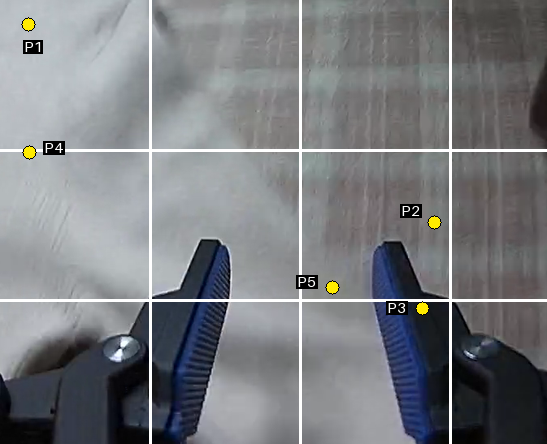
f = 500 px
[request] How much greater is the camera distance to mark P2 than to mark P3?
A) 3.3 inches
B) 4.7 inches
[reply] A
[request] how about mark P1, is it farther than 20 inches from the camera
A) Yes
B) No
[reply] B
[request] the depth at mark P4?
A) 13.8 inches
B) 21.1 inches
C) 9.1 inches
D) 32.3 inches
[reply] C
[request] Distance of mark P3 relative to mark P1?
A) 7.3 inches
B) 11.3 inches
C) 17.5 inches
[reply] B
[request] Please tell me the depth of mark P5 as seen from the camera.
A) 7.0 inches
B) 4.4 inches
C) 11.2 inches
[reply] A
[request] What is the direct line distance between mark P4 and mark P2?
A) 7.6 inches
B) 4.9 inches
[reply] A
